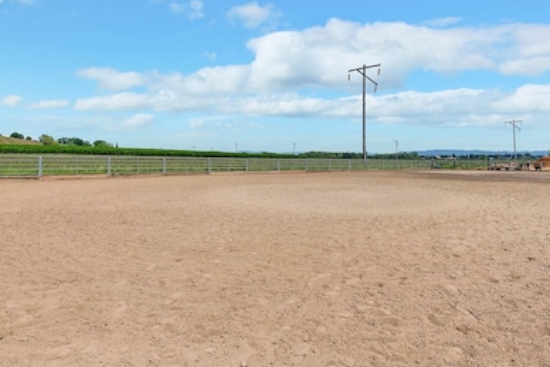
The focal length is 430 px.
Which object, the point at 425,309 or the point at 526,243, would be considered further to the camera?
the point at 526,243

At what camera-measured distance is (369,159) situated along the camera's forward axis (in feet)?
143

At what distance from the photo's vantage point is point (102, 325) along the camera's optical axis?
4.69m

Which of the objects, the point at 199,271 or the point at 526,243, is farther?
the point at 526,243

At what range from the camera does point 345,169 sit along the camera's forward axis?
1628 inches

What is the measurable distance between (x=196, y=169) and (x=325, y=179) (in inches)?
446

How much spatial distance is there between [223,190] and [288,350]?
1437 centimetres

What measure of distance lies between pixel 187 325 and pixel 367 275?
260cm

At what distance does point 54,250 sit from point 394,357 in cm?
611

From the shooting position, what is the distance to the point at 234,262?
6.80 m

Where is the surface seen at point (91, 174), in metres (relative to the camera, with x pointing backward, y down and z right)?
(-27.68, -0.57, -11.29)

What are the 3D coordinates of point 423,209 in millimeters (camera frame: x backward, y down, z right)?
(-12181, 722, 4235)

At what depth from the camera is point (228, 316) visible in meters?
4.82

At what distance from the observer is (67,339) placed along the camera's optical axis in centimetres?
438

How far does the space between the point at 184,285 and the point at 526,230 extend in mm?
7179

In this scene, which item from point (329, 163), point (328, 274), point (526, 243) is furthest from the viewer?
point (329, 163)

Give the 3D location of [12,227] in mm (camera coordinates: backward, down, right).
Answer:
(-9645, 913, -5547)

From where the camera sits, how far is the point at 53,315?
16.3 feet

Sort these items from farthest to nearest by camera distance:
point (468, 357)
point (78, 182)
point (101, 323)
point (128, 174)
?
point (128, 174)
point (78, 182)
point (101, 323)
point (468, 357)

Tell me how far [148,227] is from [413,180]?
1914cm

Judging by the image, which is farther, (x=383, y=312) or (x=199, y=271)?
(x=199, y=271)

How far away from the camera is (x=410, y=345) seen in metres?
4.09

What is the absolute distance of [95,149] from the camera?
142 feet
